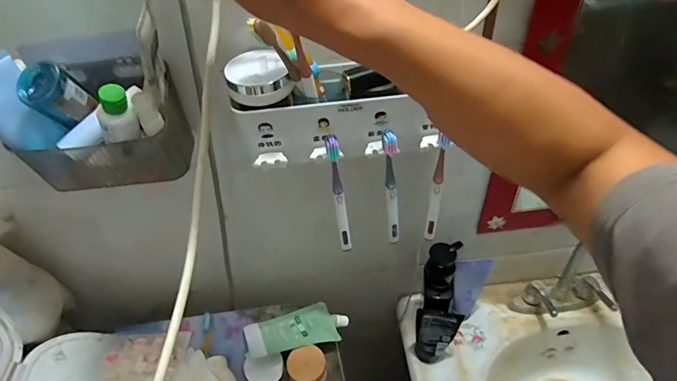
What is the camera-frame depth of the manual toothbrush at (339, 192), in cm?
49.8
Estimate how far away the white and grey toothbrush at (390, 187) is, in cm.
50.1
